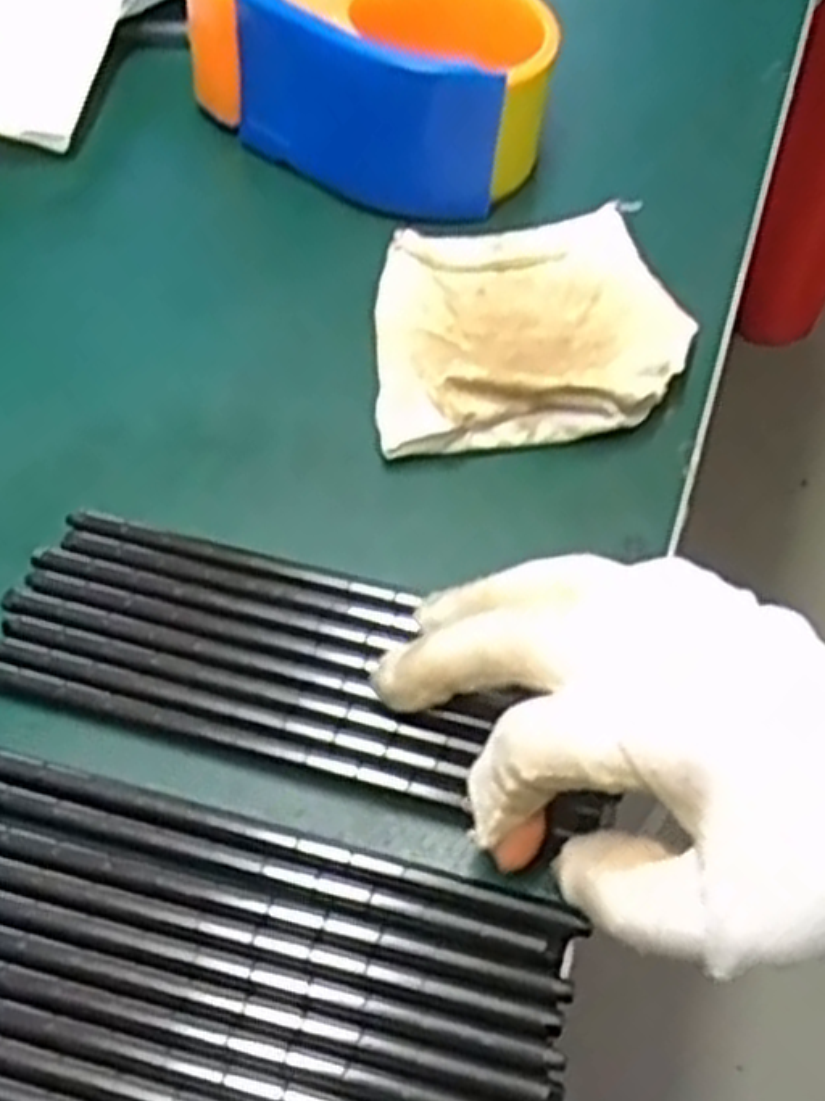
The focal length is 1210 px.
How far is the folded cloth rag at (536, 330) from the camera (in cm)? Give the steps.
Opposite edges: (374, 330), (697, 330)
True size ~ 10.5 cm
Size in pixels = 697 - 374 = 323 px
Distance = focal length * true size / size in pixels = 1210 * 10.5 / 323 = 39.3 cm
